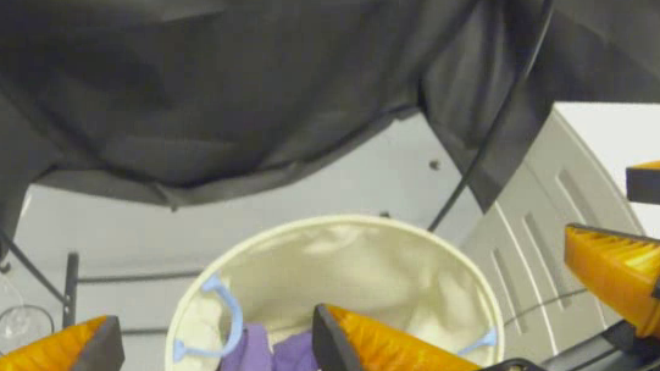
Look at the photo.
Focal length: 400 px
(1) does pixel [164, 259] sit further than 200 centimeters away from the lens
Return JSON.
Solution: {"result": false}
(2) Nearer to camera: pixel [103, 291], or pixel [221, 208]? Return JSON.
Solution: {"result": "pixel [103, 291]"}
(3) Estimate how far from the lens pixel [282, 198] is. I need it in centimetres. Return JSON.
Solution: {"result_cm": 125.4}
